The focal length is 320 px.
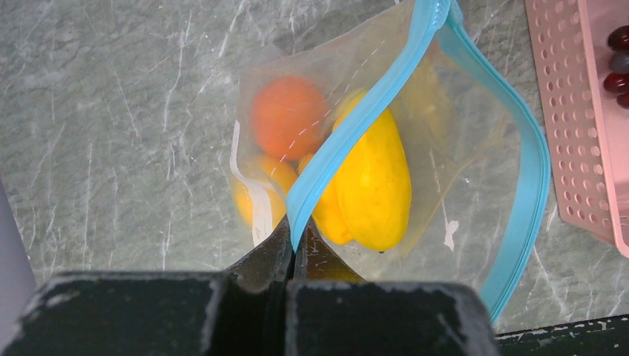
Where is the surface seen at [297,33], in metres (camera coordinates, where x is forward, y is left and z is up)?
(0.333, 0.017, 0.153)

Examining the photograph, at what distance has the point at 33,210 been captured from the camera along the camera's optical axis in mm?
390

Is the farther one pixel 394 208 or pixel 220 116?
pixel 220 116

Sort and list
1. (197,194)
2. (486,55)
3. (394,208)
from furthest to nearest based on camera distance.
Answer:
1. (197,194)
2. (486,55)
3. (394,208)

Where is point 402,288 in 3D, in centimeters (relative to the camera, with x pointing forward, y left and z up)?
(3.4, -0.9, -1.1)

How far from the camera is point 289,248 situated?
9.9 cm

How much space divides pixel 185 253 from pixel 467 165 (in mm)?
328

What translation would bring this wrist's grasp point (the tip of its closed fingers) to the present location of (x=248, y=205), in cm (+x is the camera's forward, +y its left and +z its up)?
(18.2, 6.1, -0.8)

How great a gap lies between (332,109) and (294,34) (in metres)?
0.088

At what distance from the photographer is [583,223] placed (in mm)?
284

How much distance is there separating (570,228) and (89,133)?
538 mm

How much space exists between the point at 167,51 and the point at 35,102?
0.576 feet

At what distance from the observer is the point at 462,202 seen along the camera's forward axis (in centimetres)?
33.4

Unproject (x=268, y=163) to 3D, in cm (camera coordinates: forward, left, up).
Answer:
(34.3, 4.9, 1.8)

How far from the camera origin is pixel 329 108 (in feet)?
1.099

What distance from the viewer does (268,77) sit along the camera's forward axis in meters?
0.341

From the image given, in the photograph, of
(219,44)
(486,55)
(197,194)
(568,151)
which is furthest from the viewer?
(197,194)

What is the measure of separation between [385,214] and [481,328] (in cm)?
19.7

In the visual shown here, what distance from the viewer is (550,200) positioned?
325 millimetres

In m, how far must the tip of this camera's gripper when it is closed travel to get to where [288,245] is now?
0.049

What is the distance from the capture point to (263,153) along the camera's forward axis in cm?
34.5

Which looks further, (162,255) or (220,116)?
(162,255)

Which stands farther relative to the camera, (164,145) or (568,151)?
(164,145)

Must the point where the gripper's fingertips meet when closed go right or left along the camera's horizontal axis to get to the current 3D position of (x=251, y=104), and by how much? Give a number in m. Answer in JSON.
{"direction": "left", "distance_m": 0.061}

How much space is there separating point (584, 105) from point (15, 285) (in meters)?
0.630

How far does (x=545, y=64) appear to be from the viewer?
0.952 feet

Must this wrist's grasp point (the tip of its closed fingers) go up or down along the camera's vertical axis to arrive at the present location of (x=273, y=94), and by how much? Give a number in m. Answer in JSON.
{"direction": "up", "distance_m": 0.108}
